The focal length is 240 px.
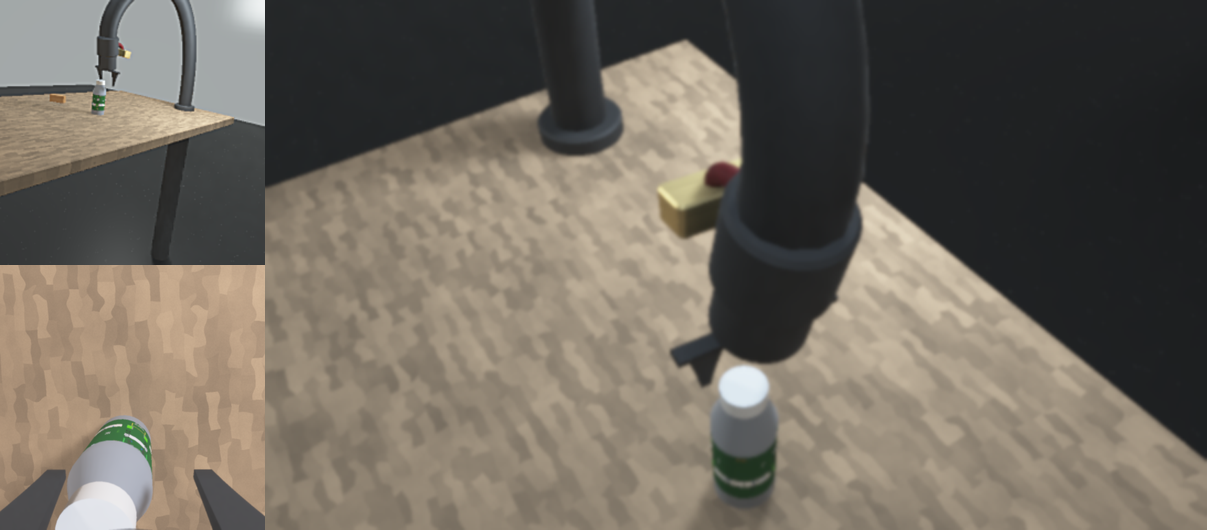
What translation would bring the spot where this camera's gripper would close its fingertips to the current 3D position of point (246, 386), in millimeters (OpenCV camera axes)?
(90, -39, 94)

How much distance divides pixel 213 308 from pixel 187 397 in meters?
0.070

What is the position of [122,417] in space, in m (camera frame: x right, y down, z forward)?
(-0.008, 0.016, 0.194)

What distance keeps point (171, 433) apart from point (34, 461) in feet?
0.395

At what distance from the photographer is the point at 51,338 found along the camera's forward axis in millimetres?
197

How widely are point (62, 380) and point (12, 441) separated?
7.0cm

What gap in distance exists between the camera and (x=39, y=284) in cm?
19.2

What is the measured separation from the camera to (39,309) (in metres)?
0.194

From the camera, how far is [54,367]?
7.86 inches

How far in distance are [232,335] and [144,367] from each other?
0.071 m

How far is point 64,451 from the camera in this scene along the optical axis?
20.9 centimetres

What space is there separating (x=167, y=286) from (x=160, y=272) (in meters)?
0.011

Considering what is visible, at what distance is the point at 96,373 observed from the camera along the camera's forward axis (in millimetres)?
198

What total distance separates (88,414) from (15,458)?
7.6 centimetres

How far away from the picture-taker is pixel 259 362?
189 mm

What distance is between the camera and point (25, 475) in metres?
0.214

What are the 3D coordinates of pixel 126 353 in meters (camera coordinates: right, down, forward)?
(-0.005, -0.035, 0.194)

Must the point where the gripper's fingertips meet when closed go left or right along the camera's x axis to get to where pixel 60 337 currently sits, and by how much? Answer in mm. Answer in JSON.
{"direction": "left", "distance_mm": 56}

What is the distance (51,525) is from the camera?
0.218m

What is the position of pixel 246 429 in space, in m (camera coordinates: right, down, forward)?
(0.091, 0.026, 0.196)
